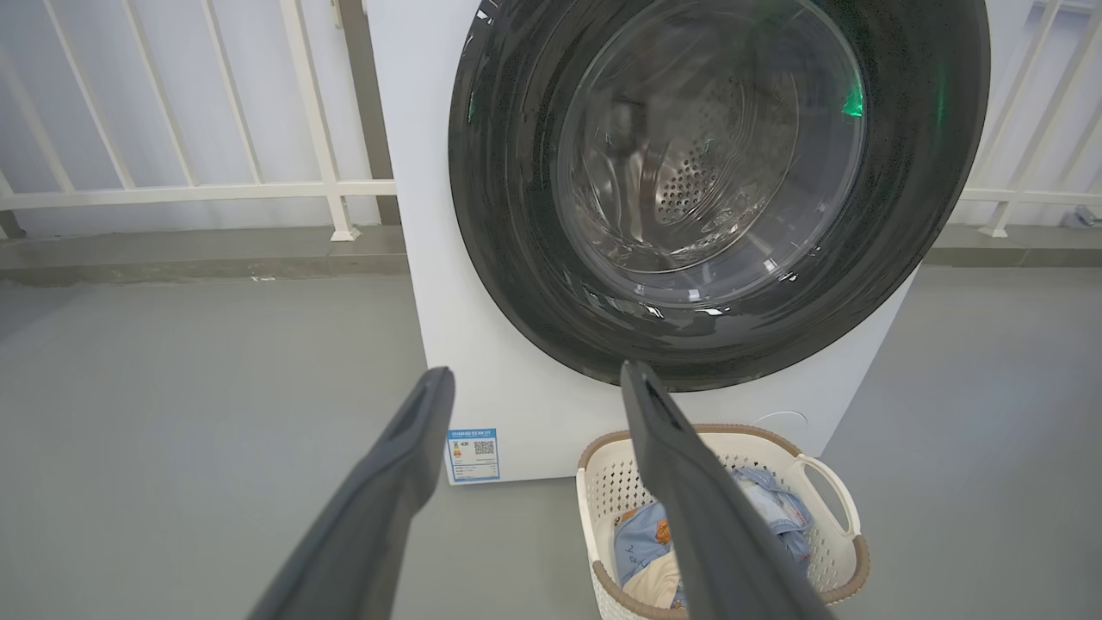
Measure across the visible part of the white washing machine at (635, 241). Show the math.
Actual size ≈ 50.3 cm
Endpoints: (406, 241), (932, 241)
Size in pixels = 932 - 406 = 526 px
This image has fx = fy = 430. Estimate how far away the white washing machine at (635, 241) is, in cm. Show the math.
Distance = focal length × actual size / size in pixels = 430 × 50.3 / 526 = 41.1 cm
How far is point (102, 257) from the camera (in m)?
1.091
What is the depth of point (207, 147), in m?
1.060
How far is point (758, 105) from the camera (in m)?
0.403
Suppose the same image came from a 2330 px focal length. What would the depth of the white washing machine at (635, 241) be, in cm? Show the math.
Distance = focal length × actual size / size in pixels = 2330 × 50.3 / 526 = 222.8 cm
